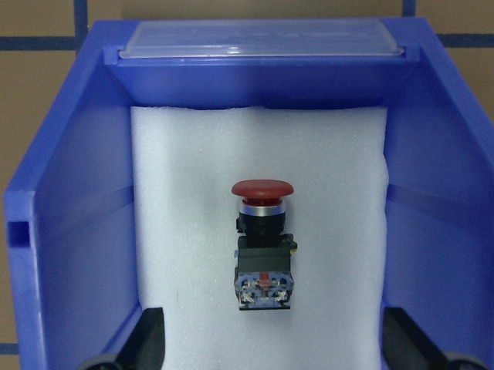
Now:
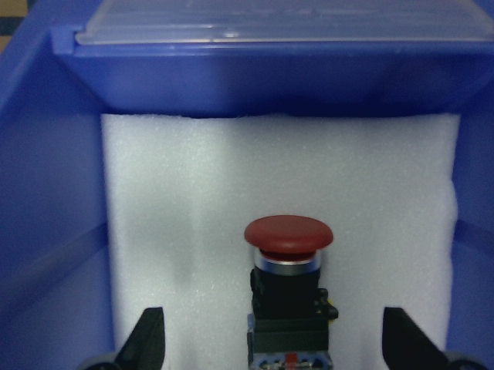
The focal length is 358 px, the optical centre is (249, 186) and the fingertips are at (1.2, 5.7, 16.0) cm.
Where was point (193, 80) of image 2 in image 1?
[197, 83]
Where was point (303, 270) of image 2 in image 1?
[272, 212]
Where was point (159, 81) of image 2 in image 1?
[173, 83]
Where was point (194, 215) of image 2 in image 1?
[196, 180]
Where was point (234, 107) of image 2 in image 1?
[225, 102]
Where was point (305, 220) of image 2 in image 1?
[275, 181]
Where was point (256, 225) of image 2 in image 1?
[240, 183]
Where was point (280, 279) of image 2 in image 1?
[255, 218]
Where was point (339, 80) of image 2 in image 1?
[296, 82]
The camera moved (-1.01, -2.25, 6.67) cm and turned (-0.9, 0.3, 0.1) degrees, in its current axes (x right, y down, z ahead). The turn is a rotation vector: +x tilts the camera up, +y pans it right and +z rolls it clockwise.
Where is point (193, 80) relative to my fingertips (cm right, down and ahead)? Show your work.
Match in image 1: (197, 83)
Lens distortion: small
Corrected for the turn = (197, 83) rotated by (0.9, -0.3, -0.1) degrees = (195, 77)
Disparity in y = 77 - 80 = -3 px, too small to triangulate
Estimated depth: about 14.8 cm
Right of the camera = (x - centre x) * depth / focal length = (193 - 249) * 14.8 / 358 = -2.3 cm
Down from the camera = (y - centre y) * depth / focal length = (80 - 186) * 14.8 / 358 = -4.4 cm
Offset = (right, down, depth) - fingertips = (-2.3, -4.4, 14.8) - (1.2, 5.7, 16.0) = (-3.5, -10.1, -1.2) cm
Would the fingertips close on that exact spot? no
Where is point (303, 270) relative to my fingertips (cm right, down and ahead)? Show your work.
Match in image 1: (272, 212)
Lens distortion: small
Corrected for the turn = (272, 212) rotated by (0.9, -0.3, -0.1) degrees = (270, 206)
Disparity in y = 206 - 270 = -64 px
Pixels from centre = 206 - 186 = 20 px
Depth = (focal length * move down - pixels from centre * move ahead) / disparity = (358 * (-2.25) - 20 * 6.67) / (-64) = (-805.5 - 133.4) / (-64) = -938.9 / (-64) = 14.7 cm
Right of the camera = (x - centre x) * depth / focal length = (303 - 249) * 14.7 / 358 = 2.2 cm
Down from the camera = (y - centre y) * depth / focal length = (270 - 186) * 14.7 / 358 = 3.4 cm
Offset = (right, down, depth) - fingertips = (2.2, 3.4, 14.7) - (1.2, 5.7, 16.0) = (1.0, -2.3, -1.3) cm
Would the fingertips close on that exact spot? no
